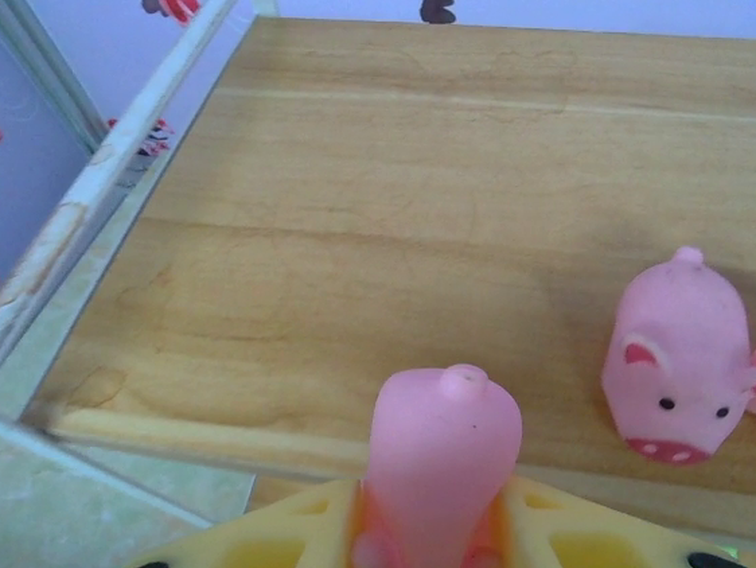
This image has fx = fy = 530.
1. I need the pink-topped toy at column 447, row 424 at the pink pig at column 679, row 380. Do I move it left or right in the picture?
right
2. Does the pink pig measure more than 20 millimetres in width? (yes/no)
yes
